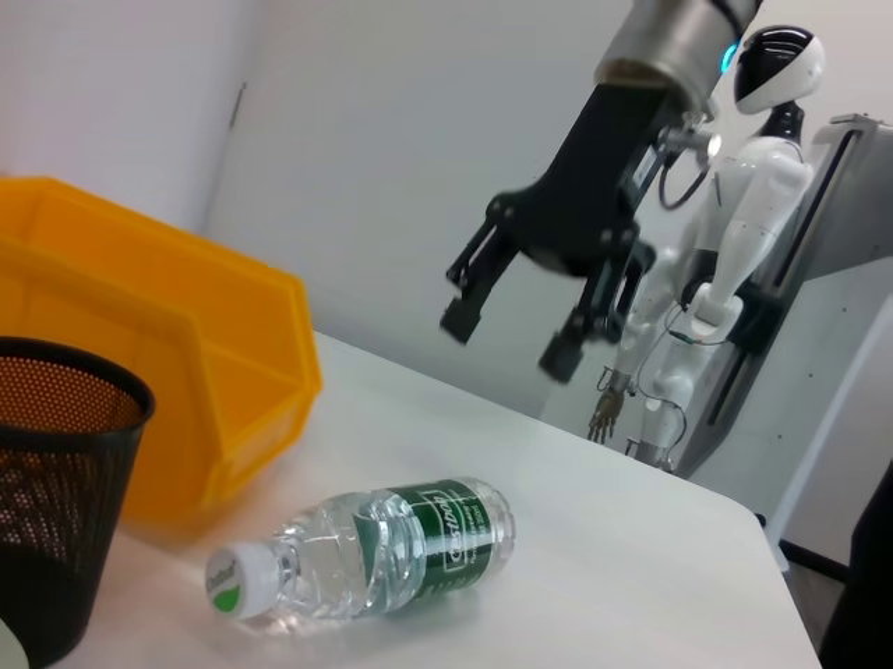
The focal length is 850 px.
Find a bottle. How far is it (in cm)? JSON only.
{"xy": [364, 559], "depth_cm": 39.5}
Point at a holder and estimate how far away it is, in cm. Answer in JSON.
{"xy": [56, 503], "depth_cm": 30.4}
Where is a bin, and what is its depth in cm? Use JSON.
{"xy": [169, 336], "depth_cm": 39.8}
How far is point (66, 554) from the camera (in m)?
0.319
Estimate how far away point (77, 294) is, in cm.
40.4
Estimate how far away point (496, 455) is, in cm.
70.4
